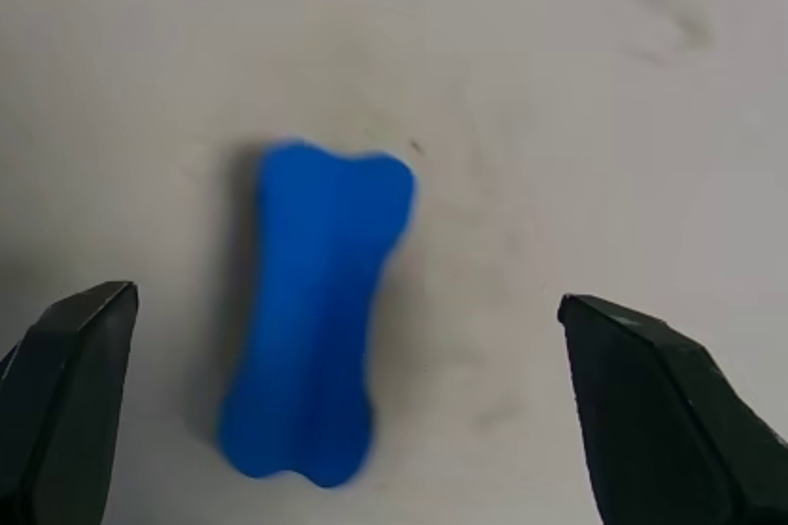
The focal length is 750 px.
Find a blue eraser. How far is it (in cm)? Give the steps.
Pixel: (316, 318)
Edge pixels: (293, 471), (336, 153)
Apparent size = √((336 - 293)² + (471 - 153)²) = 321 px
Actual size ≈ 6.8 cm
Distance from the camera = focal length × actual size / apparent size = 750 × 6.8 / 321 = 15.9 cm
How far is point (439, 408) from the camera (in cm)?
15.7
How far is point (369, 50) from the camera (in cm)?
17.5
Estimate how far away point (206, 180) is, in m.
0.170
